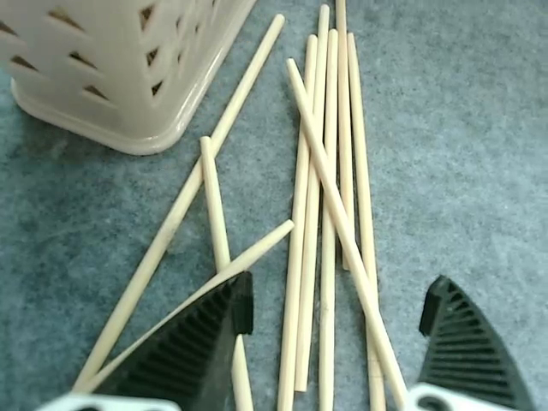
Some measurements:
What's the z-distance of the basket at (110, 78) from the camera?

0.141 meters

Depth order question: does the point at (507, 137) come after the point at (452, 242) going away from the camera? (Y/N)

Y

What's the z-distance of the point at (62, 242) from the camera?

0.158 meters

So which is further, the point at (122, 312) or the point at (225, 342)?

The point at (122, 312)

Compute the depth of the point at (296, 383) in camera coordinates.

0.154 meters

